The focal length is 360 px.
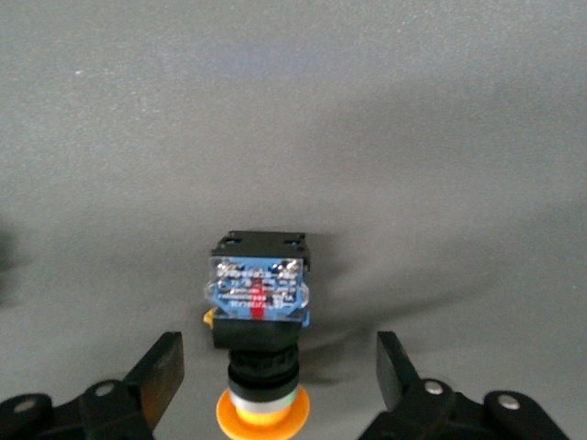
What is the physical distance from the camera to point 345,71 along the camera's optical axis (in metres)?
0.130

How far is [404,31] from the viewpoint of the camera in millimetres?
125

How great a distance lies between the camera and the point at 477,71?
0.420 ft

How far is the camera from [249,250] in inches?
5.13

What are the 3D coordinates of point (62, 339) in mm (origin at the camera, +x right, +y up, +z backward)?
(-111, -56, -167)

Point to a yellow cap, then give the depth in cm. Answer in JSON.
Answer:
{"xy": [263, 420], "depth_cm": 14.0}

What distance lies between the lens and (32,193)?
146mm

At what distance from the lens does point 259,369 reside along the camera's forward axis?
13.2cm

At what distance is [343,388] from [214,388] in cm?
6.3

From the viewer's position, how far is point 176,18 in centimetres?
12.6

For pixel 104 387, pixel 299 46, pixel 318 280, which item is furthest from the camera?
pixel 318 280

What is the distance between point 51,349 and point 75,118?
11.1 centimetres

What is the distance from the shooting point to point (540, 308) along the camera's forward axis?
15.4 centimetres

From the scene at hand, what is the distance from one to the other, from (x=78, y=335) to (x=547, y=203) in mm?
214

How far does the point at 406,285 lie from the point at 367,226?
0.032 meters

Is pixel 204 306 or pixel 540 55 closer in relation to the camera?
pixel 540 55

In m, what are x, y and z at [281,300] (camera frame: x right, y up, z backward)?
(-0.005, -0.028, -0.127)

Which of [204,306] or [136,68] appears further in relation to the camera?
[204,306]
